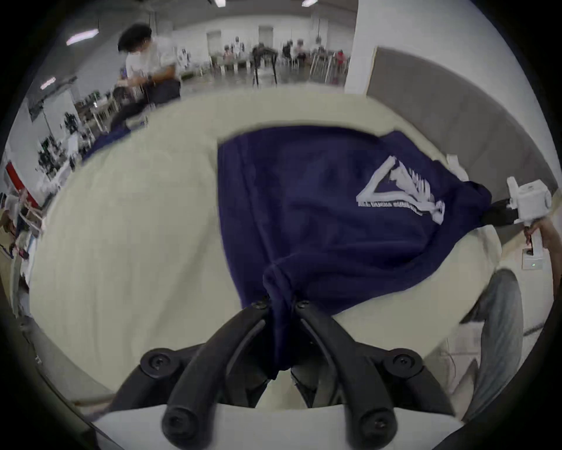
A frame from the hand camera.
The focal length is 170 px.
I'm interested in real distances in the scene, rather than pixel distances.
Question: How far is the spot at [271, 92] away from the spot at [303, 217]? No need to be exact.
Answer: 64 cm

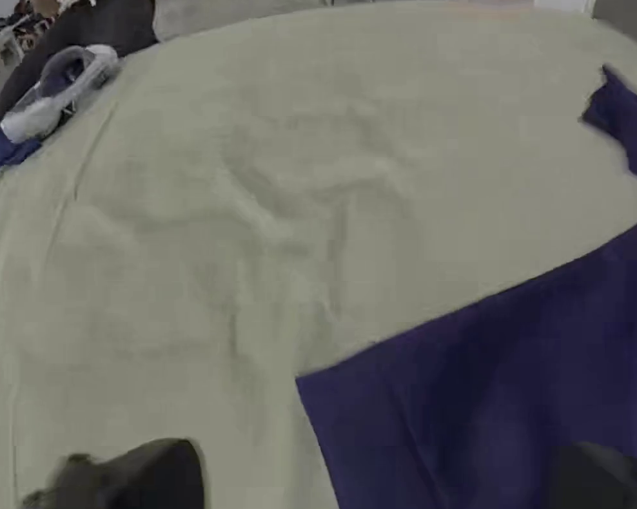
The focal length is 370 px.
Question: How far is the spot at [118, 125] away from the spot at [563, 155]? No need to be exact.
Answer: 57 cm

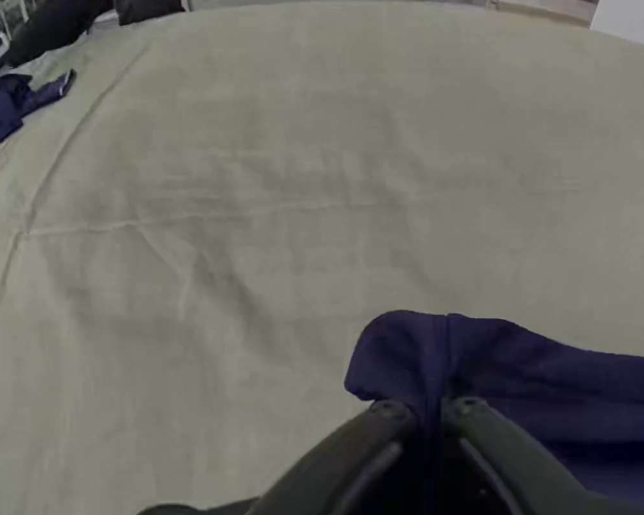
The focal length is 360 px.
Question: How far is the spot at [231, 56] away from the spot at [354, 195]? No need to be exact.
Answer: 32 cm

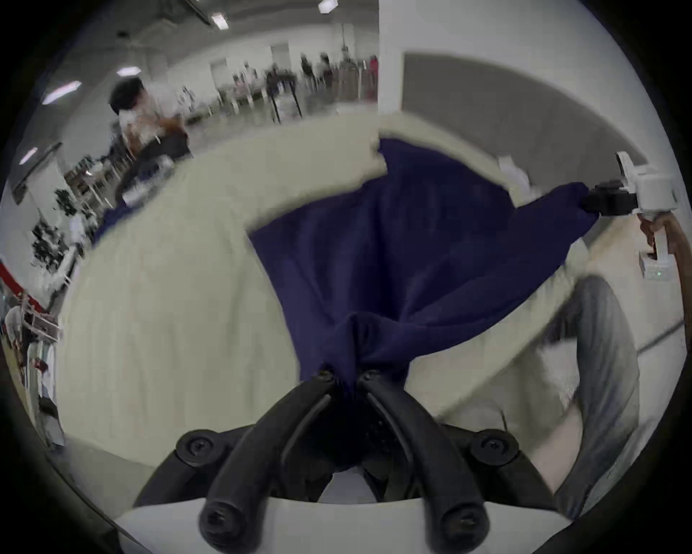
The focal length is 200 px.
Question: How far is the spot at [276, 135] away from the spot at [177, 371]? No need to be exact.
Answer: 82 cm

